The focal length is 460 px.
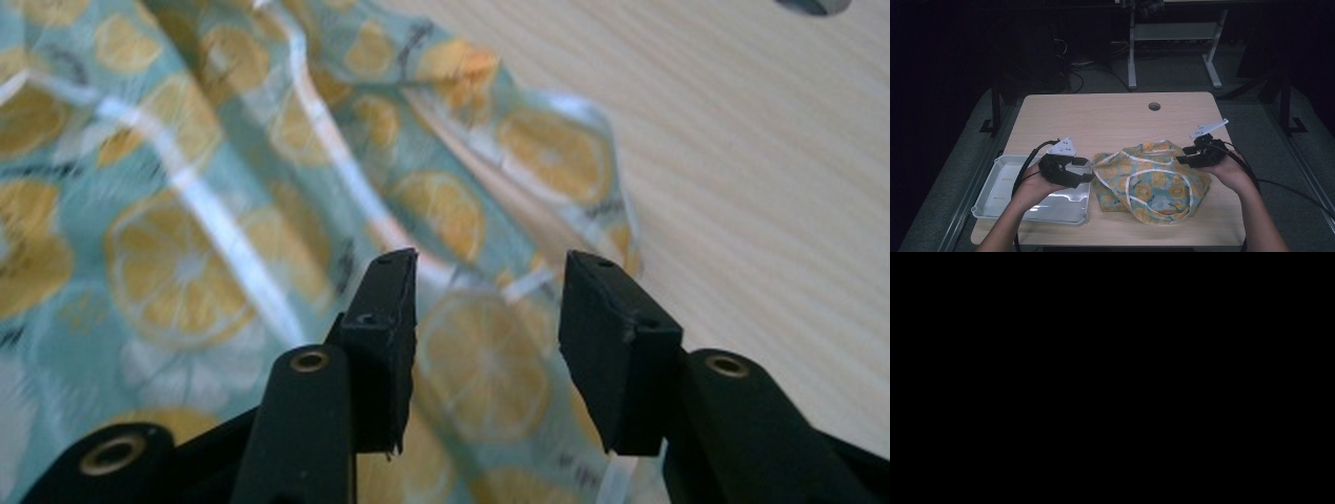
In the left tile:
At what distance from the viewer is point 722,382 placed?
0.204 feet

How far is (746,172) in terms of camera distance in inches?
8.67

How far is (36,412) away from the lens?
0.126 metres

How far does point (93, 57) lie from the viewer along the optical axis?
0.163 meters

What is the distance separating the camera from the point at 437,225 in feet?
0.668

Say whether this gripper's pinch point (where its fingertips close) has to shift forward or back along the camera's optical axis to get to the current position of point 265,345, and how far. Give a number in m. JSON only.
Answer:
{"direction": "forward", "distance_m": 0.030}

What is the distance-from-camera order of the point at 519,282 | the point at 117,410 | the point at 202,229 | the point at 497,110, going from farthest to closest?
the point at 497,110 > the point at 519,282 > the point at 202,229 > the point at 117,410

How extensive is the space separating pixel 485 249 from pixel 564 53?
13.1cm

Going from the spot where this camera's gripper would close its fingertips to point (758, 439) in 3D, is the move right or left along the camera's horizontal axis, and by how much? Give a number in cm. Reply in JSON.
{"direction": "right", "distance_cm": 2.8}

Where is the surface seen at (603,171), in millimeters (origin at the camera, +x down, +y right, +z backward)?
(-39, 77, -222)

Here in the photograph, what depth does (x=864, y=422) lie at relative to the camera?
0.176 meters

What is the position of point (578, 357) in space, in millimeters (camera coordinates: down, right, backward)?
(21, 27, -92)

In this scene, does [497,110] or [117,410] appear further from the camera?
[497,110]

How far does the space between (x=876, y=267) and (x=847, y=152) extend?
0.201 ft

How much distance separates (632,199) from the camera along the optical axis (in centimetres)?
21.7

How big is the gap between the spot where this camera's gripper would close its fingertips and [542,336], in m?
0.078

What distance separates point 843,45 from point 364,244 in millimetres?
285

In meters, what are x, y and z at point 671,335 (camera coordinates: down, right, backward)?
(0.013, 0.034, -0.069)

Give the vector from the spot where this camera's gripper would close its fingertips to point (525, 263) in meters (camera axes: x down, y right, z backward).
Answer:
(-0.001, 0.026, -0.083)

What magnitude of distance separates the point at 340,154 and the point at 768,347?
0.620ft

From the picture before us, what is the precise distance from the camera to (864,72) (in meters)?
0.241

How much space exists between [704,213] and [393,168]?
0.482 ft

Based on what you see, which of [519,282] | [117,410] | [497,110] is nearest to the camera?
[117,410]

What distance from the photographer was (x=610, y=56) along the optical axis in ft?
0.825

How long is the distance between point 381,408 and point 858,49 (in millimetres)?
323

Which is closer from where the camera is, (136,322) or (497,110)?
(136,322)
